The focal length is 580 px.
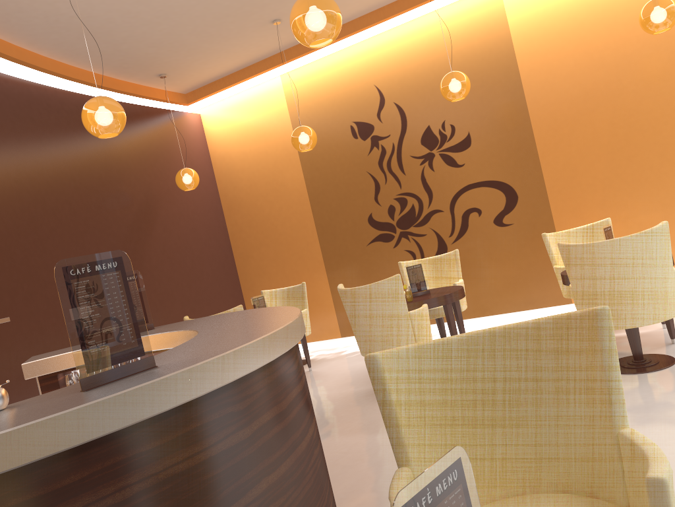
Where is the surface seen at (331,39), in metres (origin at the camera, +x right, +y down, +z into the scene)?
(-0.03, -1.24, 3.41)

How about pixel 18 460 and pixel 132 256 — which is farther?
pixel 132 256

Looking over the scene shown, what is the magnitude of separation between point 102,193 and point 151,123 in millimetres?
1520

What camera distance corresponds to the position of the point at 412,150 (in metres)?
7.42

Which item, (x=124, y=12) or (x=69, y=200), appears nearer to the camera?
(x=124, y=12)

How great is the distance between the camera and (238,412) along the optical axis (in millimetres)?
2008

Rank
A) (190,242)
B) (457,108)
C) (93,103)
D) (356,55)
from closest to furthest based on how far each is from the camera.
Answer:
(93,103)
(457,108)
(356,55)
(190,242)

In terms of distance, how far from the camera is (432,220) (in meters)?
7.41

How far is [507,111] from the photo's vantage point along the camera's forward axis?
6831 millimetres

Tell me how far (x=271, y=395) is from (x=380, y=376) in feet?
1.99

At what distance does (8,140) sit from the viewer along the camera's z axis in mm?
5690

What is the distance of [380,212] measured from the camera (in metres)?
7.72

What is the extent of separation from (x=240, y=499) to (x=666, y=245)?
3400 mm

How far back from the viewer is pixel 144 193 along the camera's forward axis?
7.54 metres

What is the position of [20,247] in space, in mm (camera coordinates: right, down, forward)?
(-2998, -59, 5533)

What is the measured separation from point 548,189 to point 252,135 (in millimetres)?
4195

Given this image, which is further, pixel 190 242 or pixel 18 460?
pixel 190 242

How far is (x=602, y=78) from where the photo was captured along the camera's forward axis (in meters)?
6.34

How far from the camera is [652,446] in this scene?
150 centimetres

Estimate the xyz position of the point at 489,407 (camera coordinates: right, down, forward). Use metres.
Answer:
(0.49, 0.49, 1.88)

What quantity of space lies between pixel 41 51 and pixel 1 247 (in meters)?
2.14

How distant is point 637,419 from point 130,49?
601 centimetres

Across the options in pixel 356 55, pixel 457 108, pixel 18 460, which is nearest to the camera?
pixel 18 460
